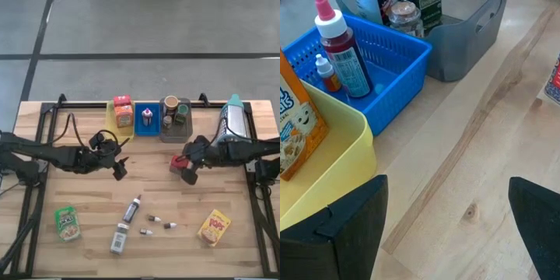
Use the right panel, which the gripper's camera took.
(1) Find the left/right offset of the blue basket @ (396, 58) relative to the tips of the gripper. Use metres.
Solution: left by 0.046 m
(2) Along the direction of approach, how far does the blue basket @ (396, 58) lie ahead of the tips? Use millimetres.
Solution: 223 mm
